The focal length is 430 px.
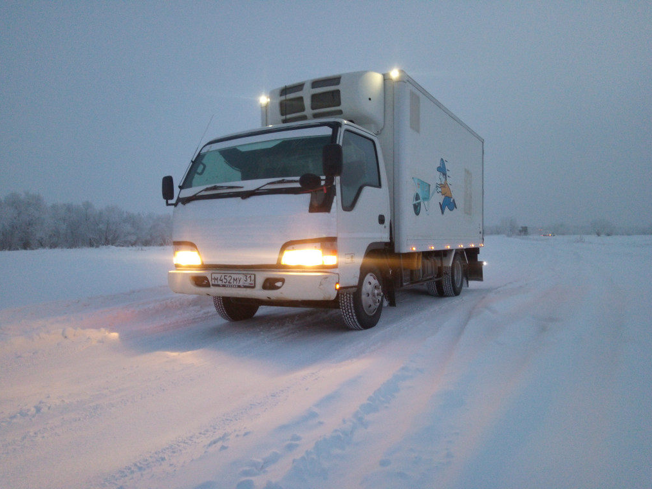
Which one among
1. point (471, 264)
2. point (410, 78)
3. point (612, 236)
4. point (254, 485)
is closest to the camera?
point (254, 485)

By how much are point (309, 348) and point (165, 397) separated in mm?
1715

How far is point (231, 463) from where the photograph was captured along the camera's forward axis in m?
2.16

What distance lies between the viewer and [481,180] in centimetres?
1036

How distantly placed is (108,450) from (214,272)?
261 cm

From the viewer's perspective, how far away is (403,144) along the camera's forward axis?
19.6ft

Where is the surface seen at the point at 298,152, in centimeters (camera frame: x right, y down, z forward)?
(-31, -105, 487)

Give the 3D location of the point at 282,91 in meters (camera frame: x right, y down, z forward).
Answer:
(-0.66, -2.29, 6.44)

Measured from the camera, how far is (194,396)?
3190 millimetres

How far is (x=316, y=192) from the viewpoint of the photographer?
445 cm

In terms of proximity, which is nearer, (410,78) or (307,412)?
(307,412)

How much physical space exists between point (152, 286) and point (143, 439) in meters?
7.32

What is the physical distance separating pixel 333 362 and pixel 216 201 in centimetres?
231

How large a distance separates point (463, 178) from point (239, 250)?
18.9 feet

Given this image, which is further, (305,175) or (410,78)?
(410,78)

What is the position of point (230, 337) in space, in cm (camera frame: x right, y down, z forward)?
(-113, 110, 510)

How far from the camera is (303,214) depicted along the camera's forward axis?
175 inches

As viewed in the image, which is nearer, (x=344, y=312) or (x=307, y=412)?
(x=307, y=412)

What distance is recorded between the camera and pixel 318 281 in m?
4.34

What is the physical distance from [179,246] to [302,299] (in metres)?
1.77

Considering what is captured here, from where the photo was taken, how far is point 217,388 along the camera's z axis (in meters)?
3.34

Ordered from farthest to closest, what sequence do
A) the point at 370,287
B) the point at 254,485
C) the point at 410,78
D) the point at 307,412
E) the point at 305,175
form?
the point at 410,78 → the point at 370,287 → the point at 305,175 → the point at 307,412 → the point at 254,485

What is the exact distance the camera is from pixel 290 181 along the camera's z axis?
15.1ft
